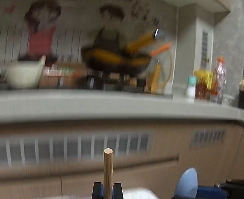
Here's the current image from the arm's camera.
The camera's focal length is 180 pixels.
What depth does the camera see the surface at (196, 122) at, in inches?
Roughly 25.7 inches.

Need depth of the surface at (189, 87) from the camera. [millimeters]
978 millimeters.

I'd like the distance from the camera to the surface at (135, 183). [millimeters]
The depth is 560 millimeters.

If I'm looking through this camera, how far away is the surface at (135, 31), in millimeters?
1113 millimeters.

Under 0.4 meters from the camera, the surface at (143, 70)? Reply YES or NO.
NO.

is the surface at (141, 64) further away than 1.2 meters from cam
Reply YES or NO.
NO.

